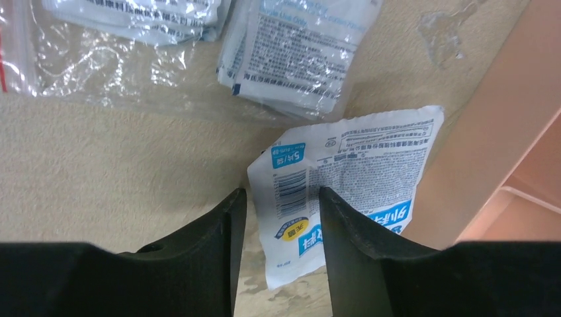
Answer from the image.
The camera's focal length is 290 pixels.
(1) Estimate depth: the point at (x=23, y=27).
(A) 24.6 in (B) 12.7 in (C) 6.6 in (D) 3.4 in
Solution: (D)
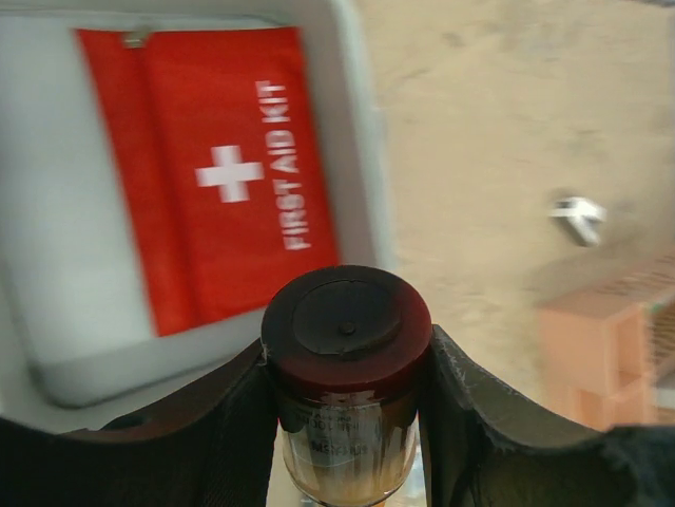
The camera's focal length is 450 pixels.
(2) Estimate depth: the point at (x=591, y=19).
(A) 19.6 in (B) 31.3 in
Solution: (A)
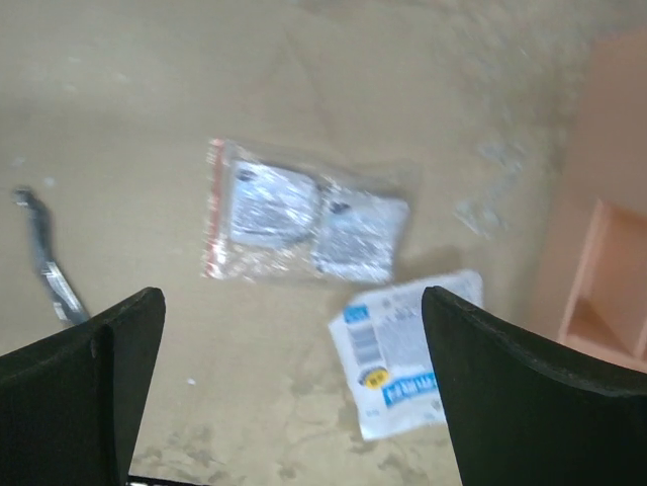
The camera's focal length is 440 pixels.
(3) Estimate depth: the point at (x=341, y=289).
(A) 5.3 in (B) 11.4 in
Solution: (B)
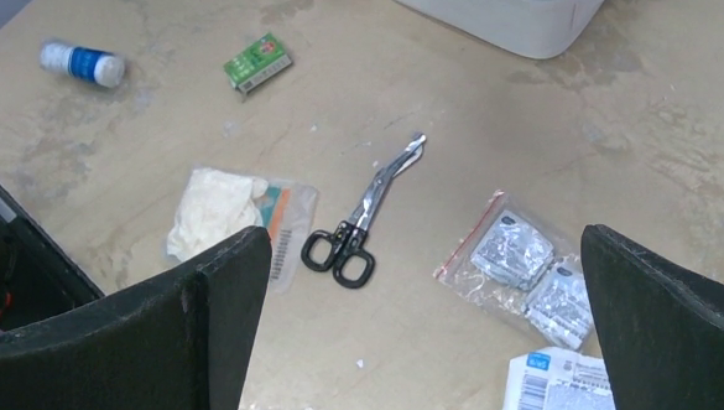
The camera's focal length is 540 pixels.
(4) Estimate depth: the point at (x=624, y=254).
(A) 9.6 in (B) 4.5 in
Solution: (B)
